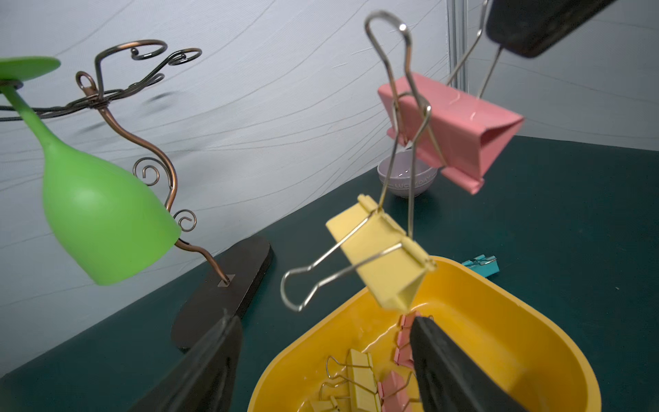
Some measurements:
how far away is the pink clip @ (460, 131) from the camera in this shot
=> The pink clip @ (460, 131) sits about 67 mm away.
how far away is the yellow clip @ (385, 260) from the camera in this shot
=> The yellow clip @ (385, 260) sits about 95 mm away.
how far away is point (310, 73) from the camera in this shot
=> Point (310, 73) sits about 493 mm away.
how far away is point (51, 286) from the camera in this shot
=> Point (51, 286) sits about 420 mm away.
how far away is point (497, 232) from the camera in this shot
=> Point (497, 232) sits about 335 mm away.
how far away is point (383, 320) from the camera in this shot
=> Point (383, 320) sits about 270 mm away.
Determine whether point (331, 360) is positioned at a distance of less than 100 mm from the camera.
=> no
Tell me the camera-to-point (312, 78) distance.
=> Estimated at 498 mm.
